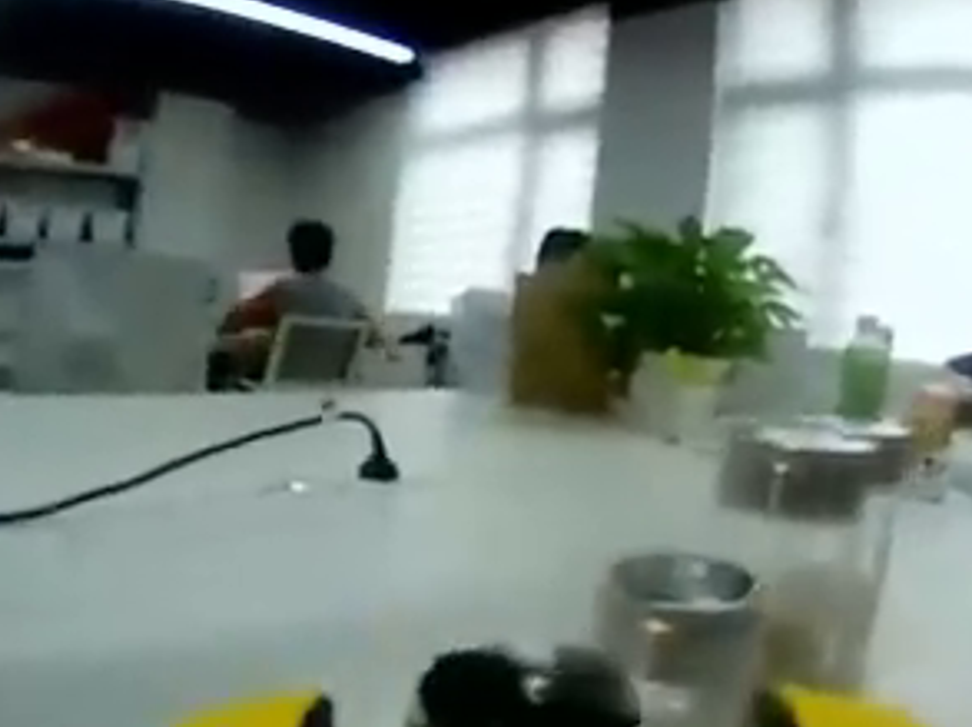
<question>Is the potted plant narrow enough to go between the gripper's fingers at their full opening of 14 cm? (yes/no)</question>
<answer>No</answer>
<question>Compared with the potted plant, is the green bottle on the right or the left in the picture?</question>
<answer>Right</answer>
